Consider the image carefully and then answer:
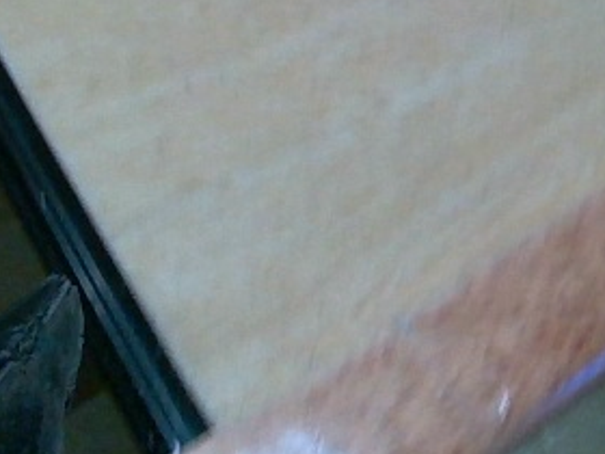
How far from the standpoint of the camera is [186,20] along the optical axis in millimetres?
174

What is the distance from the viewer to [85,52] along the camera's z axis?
0.17m

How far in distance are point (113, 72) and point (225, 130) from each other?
0.083ft

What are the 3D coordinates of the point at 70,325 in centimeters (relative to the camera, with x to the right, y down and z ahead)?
(-2.7, 1.1, 10.2)

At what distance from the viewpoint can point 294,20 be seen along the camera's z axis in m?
0.18

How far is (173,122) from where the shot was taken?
16.1cm

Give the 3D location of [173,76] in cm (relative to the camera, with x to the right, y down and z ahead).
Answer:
(-2.5, -2.9, 16.6)

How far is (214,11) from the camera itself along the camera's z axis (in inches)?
6.94

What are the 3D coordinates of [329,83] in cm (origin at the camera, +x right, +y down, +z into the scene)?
(0.5, -2.9, 16.9)

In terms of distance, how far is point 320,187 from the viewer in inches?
6.14

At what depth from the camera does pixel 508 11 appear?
184mm

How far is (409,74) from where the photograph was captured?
0.17 m

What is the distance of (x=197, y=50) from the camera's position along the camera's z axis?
0.17 meters

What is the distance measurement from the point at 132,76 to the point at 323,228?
4.8 centimetres
